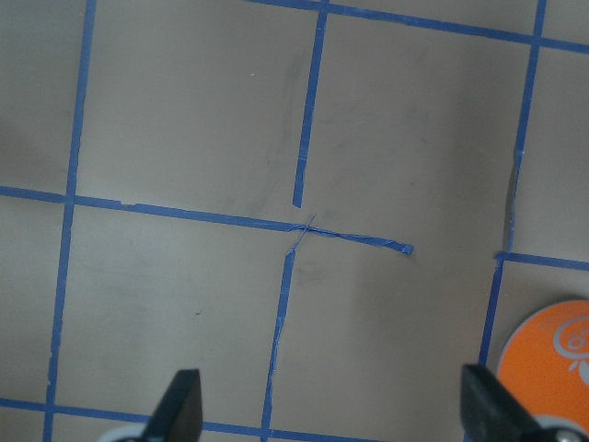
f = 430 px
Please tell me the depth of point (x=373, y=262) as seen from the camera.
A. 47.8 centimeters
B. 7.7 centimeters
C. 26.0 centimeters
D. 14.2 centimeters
A. 47.8 centimeters
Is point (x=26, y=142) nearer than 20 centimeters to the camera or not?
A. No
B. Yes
A. No
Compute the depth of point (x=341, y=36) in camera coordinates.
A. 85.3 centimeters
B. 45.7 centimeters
B. 45.7 centimeters
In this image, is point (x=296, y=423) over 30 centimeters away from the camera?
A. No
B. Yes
B. Yes
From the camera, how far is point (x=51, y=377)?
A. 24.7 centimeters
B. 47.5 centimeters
B. 47.5 centimeters
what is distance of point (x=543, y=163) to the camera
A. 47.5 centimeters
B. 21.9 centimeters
A. 47.5 centimeters
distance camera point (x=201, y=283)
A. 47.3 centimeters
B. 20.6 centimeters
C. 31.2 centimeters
A. 47.3 centimeters
